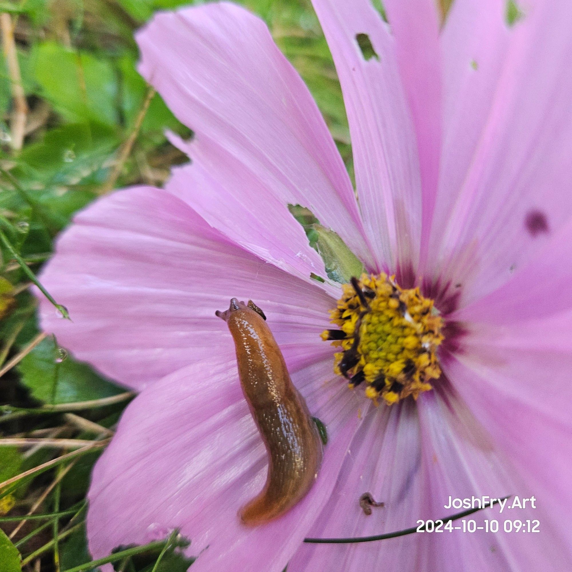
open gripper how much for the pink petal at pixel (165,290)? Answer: 0.02 m, roughly.
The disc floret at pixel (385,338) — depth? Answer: Maybe 0.07 m.
